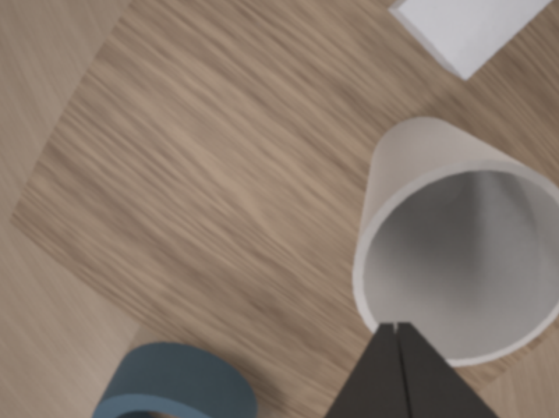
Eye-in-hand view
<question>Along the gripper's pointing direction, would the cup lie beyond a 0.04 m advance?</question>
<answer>Yes</answer>
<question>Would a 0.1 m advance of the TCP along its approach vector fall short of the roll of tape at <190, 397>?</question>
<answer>No</answer>
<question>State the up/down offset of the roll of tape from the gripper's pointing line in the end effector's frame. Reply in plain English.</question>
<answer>On the wrist cam picture, the roll of tape is away from where the fingers aim, vertically, by 0.110 m down.</answer>
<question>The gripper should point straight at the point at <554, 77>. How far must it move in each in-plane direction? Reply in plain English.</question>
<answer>Centering the claw on the point at <554, 77> means moving it 0.086 m right and 0.058 m up.</answer>
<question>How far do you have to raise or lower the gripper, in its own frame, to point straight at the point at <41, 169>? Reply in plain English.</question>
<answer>In the wrist camera image, the vertical offset of the point at <41, 169> from the gripper's pointing line is 0.010 m up.</answer>
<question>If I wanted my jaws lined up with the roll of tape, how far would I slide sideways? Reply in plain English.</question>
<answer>The side offset from the fingertips to the roll of tape works out to 0.100 m left.</answer>
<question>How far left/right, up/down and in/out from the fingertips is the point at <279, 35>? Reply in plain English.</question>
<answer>To touch the point at <279, 35>, the robot must shift its gripper 0.047 m left, 0.073 m up and 0.116 m forward.</answer>
